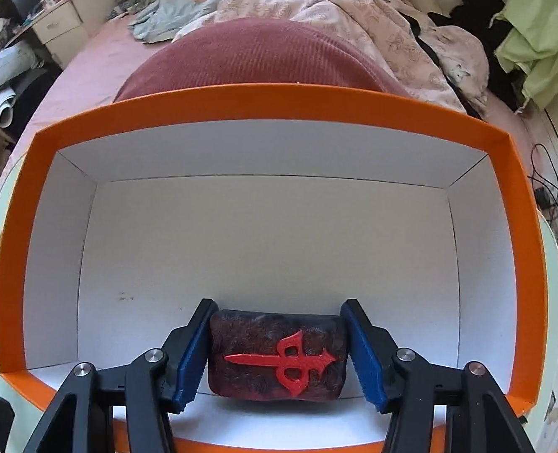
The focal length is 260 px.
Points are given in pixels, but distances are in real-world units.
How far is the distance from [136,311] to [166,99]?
0.11 m

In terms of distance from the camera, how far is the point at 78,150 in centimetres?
10.4

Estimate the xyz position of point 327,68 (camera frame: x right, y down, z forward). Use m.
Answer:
(0.035, -0.116, 0.160)

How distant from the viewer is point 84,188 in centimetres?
12.7

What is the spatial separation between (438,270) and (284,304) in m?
0.09

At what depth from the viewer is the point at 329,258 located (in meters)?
0.13

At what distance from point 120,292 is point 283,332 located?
97 mm

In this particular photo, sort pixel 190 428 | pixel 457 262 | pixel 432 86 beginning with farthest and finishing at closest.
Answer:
pixel 432 86 → pixel 457 262 → pixel 190 428

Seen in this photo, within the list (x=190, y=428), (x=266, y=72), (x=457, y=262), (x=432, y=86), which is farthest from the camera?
(x=432, y=86)

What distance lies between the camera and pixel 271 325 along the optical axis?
9.3 centimetres

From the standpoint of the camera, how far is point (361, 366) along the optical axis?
0.08m

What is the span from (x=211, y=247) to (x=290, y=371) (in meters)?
0.07

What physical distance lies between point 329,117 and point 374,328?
0.08m

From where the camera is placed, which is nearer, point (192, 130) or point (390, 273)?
point (192, 130)

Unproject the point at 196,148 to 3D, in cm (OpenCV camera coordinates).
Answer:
(-3.9, -3.8, 11.6)

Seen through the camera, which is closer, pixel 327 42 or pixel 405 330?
pixel 405 330

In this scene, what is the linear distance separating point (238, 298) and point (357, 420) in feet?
0.29

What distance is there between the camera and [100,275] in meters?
0.12

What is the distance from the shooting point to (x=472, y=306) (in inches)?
4.17

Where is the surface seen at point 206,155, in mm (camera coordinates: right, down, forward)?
(-36, -36, 122)

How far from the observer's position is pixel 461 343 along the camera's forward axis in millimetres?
109

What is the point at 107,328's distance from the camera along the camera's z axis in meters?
0.12
